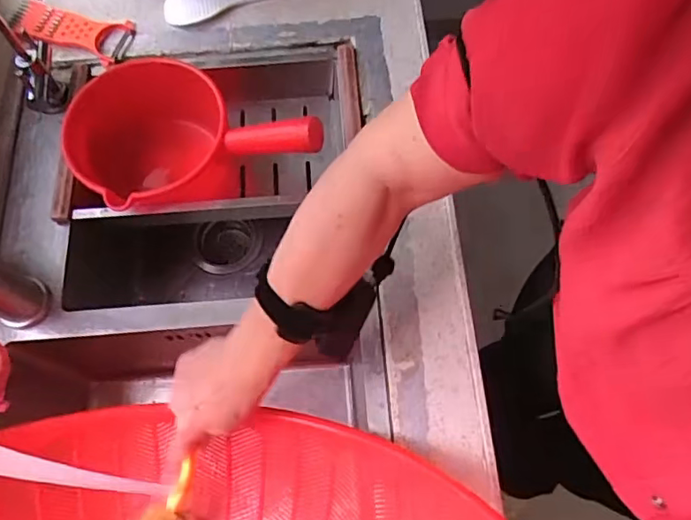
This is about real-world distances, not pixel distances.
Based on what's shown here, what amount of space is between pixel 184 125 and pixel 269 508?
46.3 centimetres

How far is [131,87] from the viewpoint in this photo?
64.9 cm

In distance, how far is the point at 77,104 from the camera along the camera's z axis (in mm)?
613

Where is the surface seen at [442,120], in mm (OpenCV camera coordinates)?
(51, -74, 295)

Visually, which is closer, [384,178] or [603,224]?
[603,224]

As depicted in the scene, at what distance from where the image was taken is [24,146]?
0.632m

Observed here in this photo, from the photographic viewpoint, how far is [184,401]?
0.485 metres

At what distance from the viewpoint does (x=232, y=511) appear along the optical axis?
1.841 feet

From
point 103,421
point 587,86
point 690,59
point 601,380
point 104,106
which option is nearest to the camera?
point 690,59

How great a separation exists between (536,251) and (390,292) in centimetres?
67.6

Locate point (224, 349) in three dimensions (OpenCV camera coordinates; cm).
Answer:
(-10.2, 7.6, 47.0)

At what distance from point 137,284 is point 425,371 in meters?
0.446

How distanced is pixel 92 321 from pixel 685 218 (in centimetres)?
52.9

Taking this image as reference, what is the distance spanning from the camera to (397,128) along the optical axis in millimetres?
338

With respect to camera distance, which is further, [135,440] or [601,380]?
[135,440]

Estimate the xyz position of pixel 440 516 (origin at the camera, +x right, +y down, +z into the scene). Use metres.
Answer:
(0.074, 0.201, 0.447)

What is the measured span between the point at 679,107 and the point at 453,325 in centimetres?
36.3

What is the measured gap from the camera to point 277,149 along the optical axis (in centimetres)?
57.7

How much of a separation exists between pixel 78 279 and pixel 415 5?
566mm

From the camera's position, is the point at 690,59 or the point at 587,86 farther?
the point at 587,86

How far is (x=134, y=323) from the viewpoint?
558mm

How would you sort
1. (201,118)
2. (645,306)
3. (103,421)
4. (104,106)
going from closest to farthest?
(645,306) → (103,421) → (104,106) → (201,118)

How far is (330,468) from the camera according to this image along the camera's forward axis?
52.3 cm
